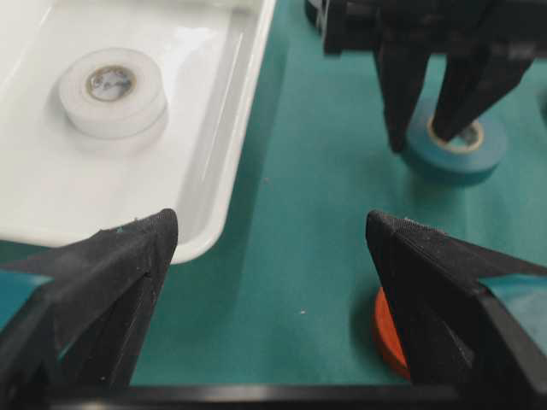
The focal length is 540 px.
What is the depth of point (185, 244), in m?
0.320
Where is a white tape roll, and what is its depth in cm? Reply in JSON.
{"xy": [111, 91], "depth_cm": 40.9}
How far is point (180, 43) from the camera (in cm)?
46.3
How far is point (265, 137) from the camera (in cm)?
41.4
